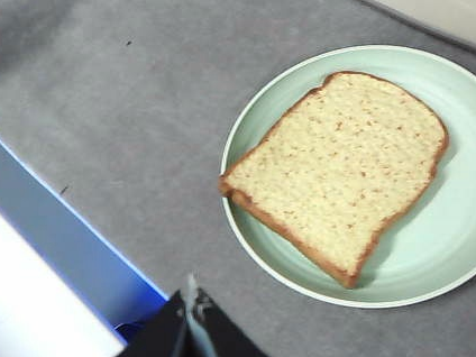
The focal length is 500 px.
Q1. gripper aperture needed for the bread?
A) 0.108 metres B) 0.460 metres C) 0.053 metres D) 0.223 metres
A1. A

Q2. the depth at the bread?
A) 0.242 metres B) 0.354 metres
A2. B

Q3. Length of the straight line joining the mint-green plate located at (463, 220) and the bread located at (350, 156)?
A) 0.084 metres B) 0.045 metres
A3. A

